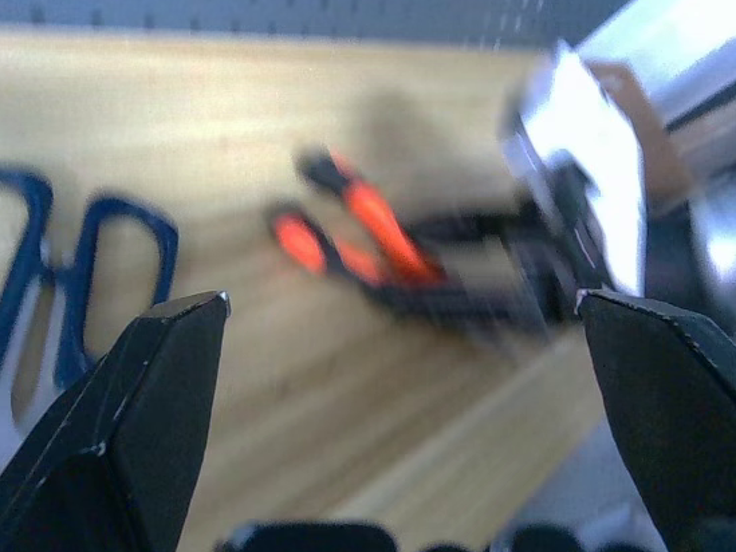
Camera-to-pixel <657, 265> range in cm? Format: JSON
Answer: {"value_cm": 21.5}
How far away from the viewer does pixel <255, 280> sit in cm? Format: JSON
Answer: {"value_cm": 23.8}
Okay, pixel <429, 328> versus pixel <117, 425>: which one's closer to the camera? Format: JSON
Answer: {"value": "pixel <117, 425>"}
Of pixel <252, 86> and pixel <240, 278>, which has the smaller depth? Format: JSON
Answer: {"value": "pixel <240, 278>"}
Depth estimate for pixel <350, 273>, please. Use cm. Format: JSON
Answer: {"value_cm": 26.1}
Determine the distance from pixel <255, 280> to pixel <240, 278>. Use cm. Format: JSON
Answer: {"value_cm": 0.7}
